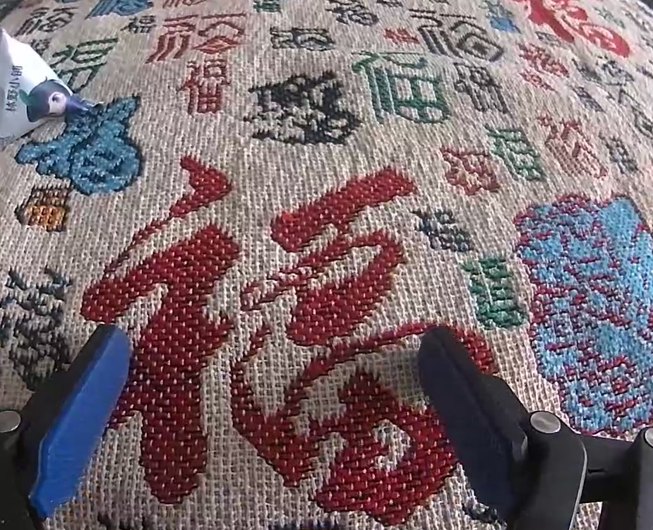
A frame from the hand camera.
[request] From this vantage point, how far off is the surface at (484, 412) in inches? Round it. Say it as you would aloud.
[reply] three inches
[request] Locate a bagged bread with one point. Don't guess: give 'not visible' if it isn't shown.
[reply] not visible
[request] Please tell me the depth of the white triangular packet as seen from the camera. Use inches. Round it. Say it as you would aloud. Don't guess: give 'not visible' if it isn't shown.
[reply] five inches
